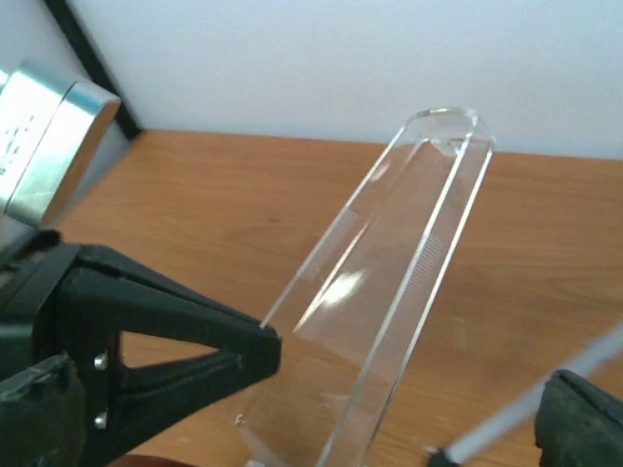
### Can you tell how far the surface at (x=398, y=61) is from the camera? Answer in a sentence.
From the lens, the surface at (x=398, y=61) is about 593 millimeters away.

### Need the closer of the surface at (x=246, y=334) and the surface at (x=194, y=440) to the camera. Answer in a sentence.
Of the surface at (x=246, y=334) and the surface at (x=194, y=440), nearest the camera position is the surface at (x=246, y=334).

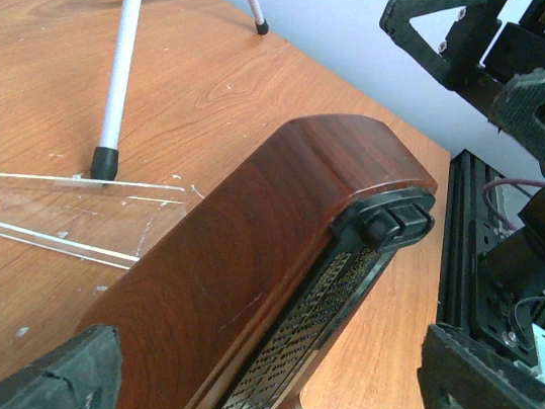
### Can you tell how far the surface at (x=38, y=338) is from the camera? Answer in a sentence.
From the lens, the surface at (x=38, y=338) is about 213 millimeters away.

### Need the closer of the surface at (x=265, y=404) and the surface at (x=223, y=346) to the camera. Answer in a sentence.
Of the surface at (x=265, y=404) and the surface at (x=223, y=346), nearest the camera position is the surface at (x=223, y=346).

